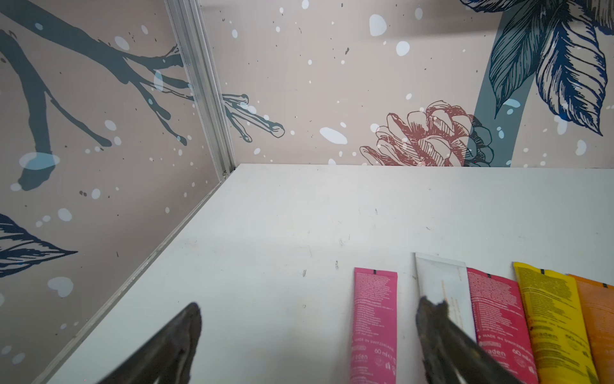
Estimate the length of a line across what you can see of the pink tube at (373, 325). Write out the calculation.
Real span ~ 3.8 cm
Edge pixels: (352, 325), (397, 327)
Apparent span = sqrt((397 - 352)**2 + (327 - 325)**2) = 45 px
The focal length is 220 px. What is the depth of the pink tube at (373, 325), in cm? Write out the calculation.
Distance = focal length * real span / apparent span = 220 * 3.8 / 45 = 18.6 cm
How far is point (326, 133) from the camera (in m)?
0.49
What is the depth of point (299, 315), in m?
0.22
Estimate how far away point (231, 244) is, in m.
0.31
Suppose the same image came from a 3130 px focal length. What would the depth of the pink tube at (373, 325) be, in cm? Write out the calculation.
Distance = focal length * real span / apparent span = 3130 * 3.8 / 45 = 264.3 cm
